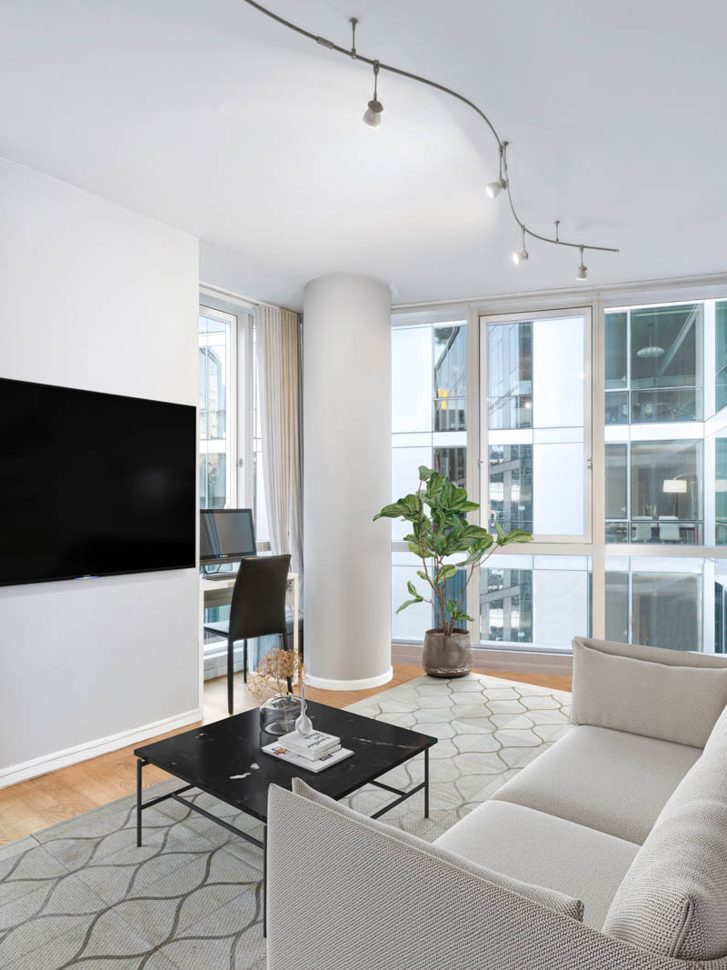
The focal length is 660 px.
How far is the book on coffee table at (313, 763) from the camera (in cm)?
221.3
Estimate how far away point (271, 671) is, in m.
2.465
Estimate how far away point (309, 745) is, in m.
2.273
